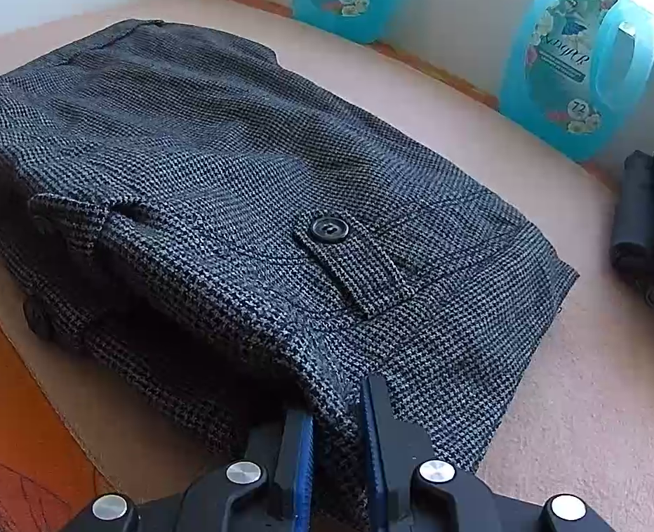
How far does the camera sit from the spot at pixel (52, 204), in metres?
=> 0.12 m
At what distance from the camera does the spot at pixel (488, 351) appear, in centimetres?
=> 16 cm
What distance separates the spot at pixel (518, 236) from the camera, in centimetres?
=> 22 cm
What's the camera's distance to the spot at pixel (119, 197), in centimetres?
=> 13 cm
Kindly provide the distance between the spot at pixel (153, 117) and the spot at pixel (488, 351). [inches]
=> 9 in
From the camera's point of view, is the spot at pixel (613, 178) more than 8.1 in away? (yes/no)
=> yes
